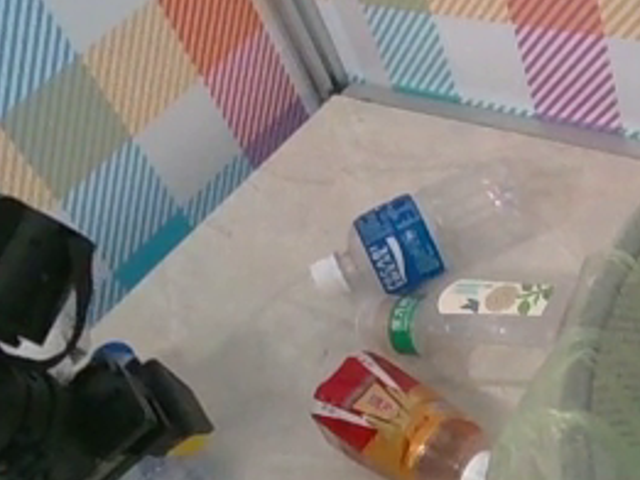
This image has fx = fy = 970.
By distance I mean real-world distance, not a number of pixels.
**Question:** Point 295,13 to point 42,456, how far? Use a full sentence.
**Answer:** The distance from point 295,13 to point 42,456 is 55.1 cm.

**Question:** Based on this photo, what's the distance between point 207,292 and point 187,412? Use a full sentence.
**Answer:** Taking depth into account, point 207,292 and point 187,412 are 23.6 cm apart.

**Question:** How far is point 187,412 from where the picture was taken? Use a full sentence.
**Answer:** Seen from the camera, point 187,412 lies at a depth of 57.7 cm.

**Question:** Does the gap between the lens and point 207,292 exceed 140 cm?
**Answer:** Nope

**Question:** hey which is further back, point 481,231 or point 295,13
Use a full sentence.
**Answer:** Of the pair point 481,231 and point 295,13, the one farther out is point 295,13.

